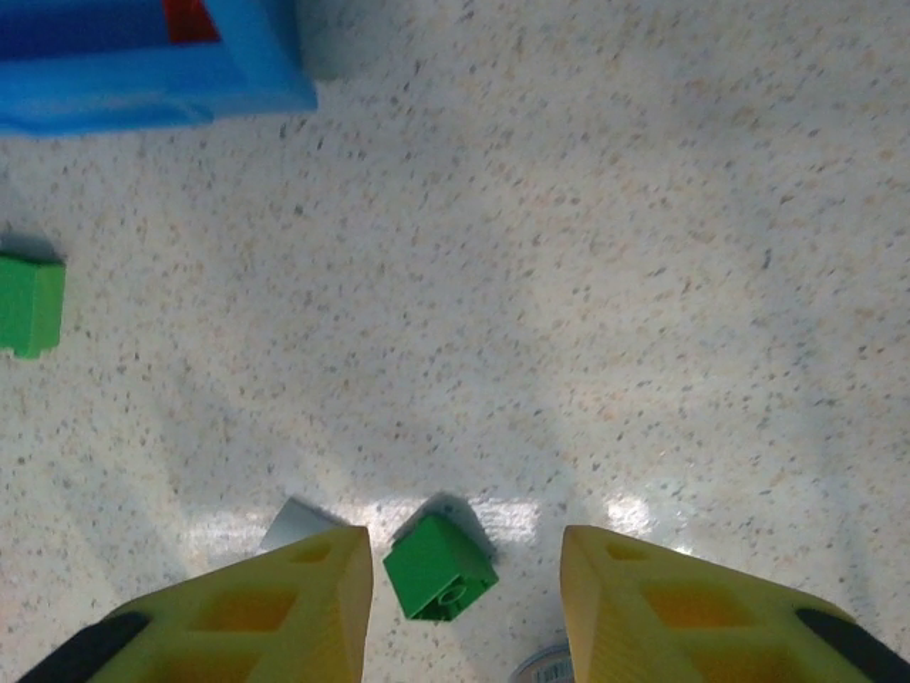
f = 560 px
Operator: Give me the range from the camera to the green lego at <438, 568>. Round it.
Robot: About 9 in.
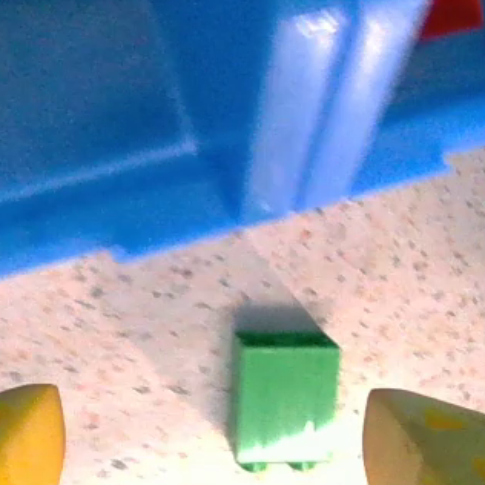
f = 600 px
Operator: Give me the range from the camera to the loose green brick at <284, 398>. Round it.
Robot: About 7 in.
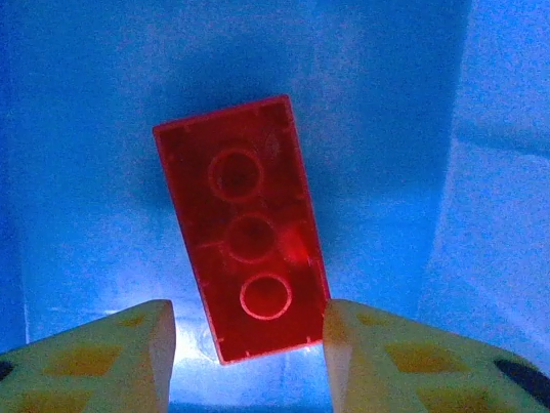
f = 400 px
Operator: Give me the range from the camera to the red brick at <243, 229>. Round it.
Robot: About 4 in.
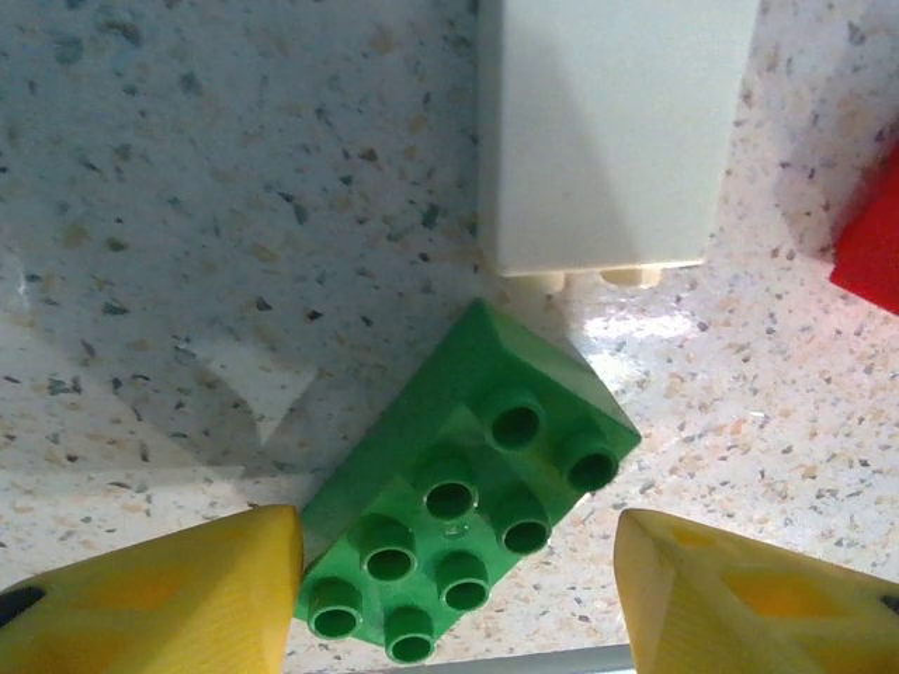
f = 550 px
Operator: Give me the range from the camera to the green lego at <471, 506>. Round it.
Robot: About 3 in.
